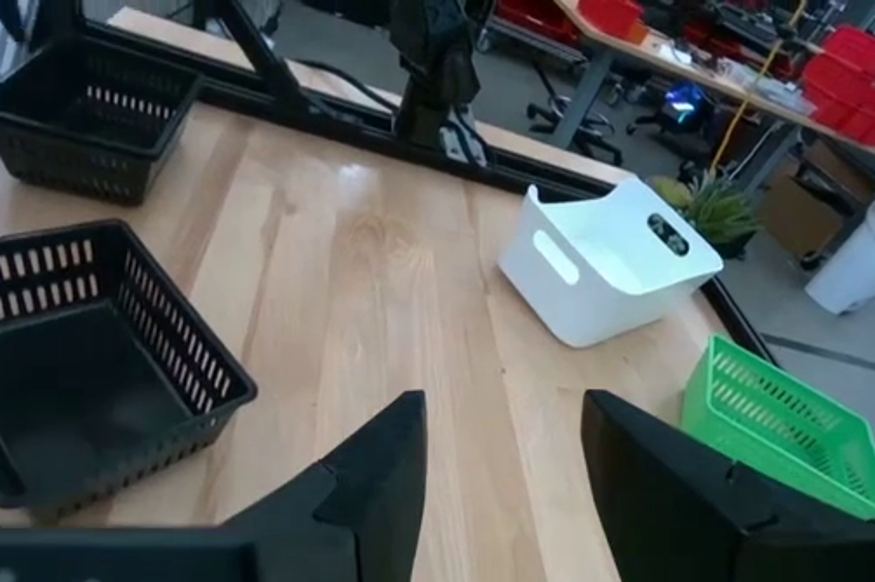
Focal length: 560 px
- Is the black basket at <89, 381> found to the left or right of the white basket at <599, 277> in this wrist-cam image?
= left
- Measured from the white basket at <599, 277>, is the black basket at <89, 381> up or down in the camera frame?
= down
